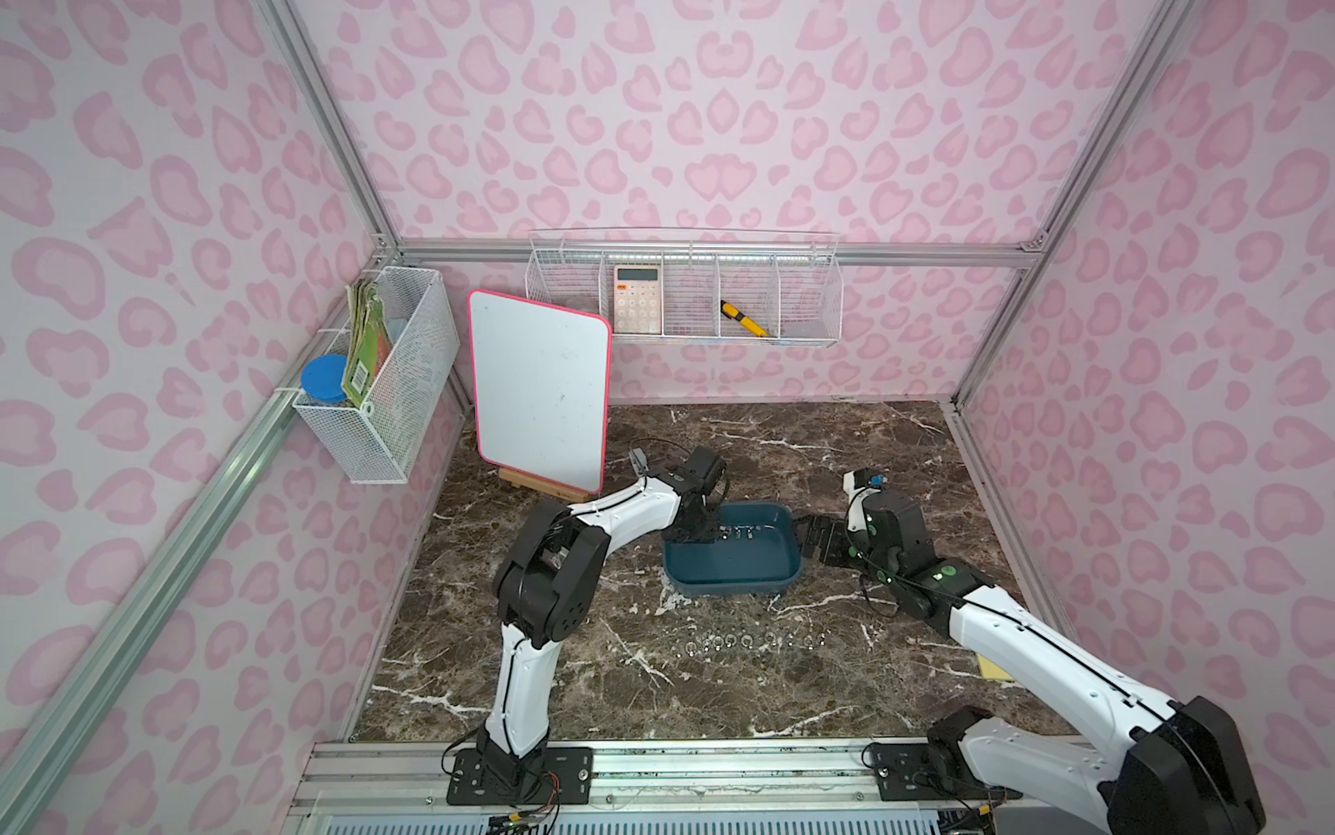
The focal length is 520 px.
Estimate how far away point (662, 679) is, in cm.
83.8
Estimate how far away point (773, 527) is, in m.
1.00
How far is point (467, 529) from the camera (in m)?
1.02
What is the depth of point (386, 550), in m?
0.99
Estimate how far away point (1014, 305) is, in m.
1.04
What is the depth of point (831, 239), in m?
0.97
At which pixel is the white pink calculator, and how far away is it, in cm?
(638, 287), 96.4 cm
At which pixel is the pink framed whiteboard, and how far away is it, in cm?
(532, 390), 136.0 cm
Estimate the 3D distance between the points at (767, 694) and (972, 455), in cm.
71.2
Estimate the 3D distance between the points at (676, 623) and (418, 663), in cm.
42.8
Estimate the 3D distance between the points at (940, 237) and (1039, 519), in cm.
58.1
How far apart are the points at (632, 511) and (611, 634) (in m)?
0.36
